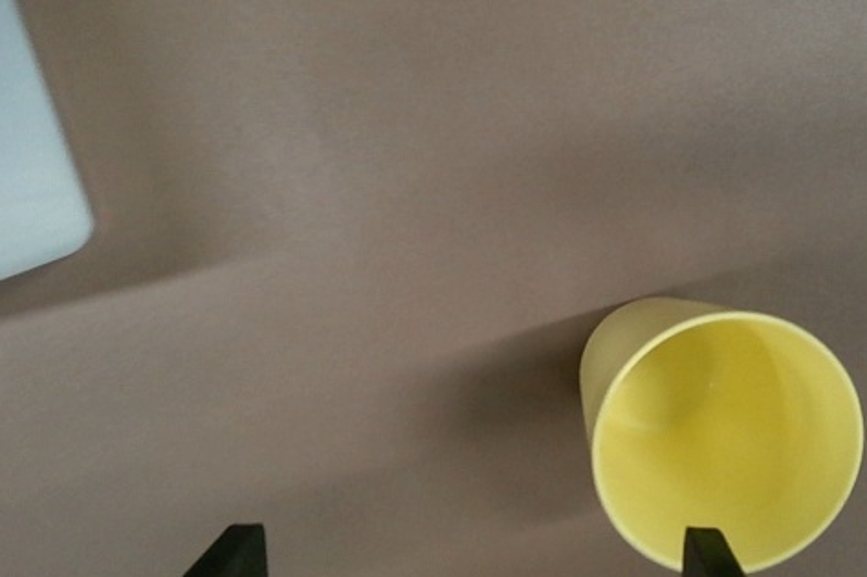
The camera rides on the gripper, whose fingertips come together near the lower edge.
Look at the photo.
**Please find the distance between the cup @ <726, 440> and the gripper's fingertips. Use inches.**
The cup @ <726, 440> is 4.8 inches away.

